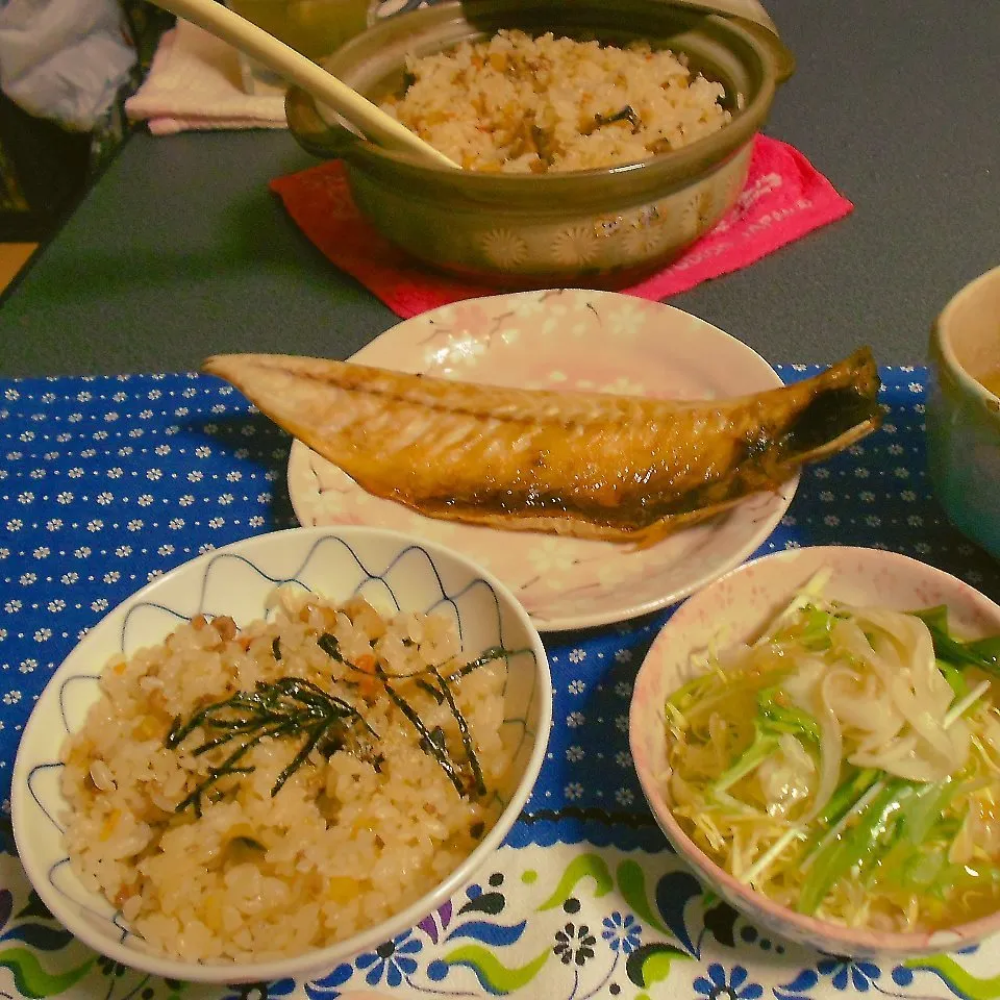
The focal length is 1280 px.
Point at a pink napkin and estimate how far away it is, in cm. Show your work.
Position in the image: (717, 252)
Edge pixels: (317, 244), (850, 206)
Size in the image = √((850 − 317)² + (244 − 206)²) = 534 px
Physical size ≈ 24.7 cm
Distance from the camera = focal length × physical size ÷ size in the image = 1280 × 24.7 ÷ 534 = 59.2 cm
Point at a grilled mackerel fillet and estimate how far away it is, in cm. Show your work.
Position in the image: (558, 442)
Edge pixels: (204, 369), (876, 426)
Size in the image = √((876 − 204)² + (426 − 369)²) = 674 px
Physical size ≈ 23.4 cm
Distance from the camera = focal length × physical size ÷ size in the image = 1280 × 23.4 ÷ 674 = 44.4 cm
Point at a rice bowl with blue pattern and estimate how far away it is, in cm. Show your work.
Position in the image: (282, 753)
Edge pixels: (28, 874), (536, 632)
Size in the image = √((536 − 28)² + (874 − 632)²) = 563 px
Physical size ≈ 15.6 cm
Distance from the camera = focal length × physical size ÷ size in the image = 1280 × 15.6 ÷ 563 = 35.5 cm
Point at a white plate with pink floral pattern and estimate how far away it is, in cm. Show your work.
Position in the image: (568, 365)
Edge pixels: (297, 444), (797, 481)
Size in the image = √((797 − 297)² + (481 − 444)²) = 501 px
Physical size ≈ 18.4 cm
Distance from the camera = focal length × physical size ÷ size in the image = 1280 × 18.4 ÷ 501 = 47.0 cm
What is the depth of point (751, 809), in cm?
34.1
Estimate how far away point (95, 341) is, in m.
0.561
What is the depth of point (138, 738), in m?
0.364
